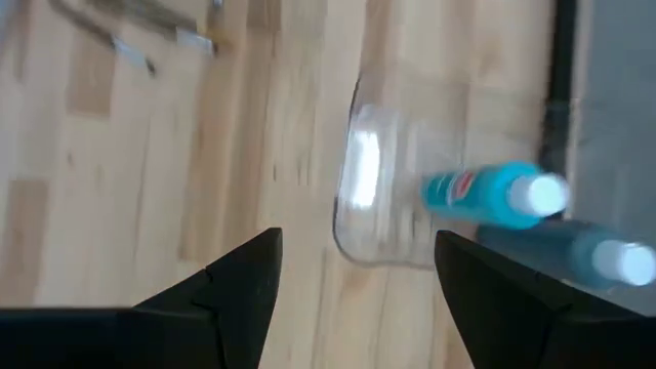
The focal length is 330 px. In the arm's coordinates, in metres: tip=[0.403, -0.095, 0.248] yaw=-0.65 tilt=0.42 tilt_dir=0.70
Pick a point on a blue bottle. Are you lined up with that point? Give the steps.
Blue bottle: pixel (491, 195)
Going straight down, the gripper lands at: (315, 215)
Gap right in the image ≈ 0.122 m
Gap up in the image ≈ 0.020 m
Image right, in the arm's axes = (cos(yaw), sin(yaw)) = (cos(-0.65), sin(-0.65)) = (0.796, -0.605)
Image up, in the arm's axes = (-sin(yaw), cos(yaw)) = (0.605, 0.796)
Move = gap right · image right + gap up · image up = 0.122 · (0.796, -0.605) + 0.020 · (0.605, 0.796) = (0.109, -0.058) m
New position = tip + move = (0.403, -0.095) + (0.109, -0.058) = (0.512, -0.153) m
Distance to move = √(0.109² + (-0.058)²) = 0.123 m
Lined up (within 0.02 m)? 0.123 ≥ 0.02, so no
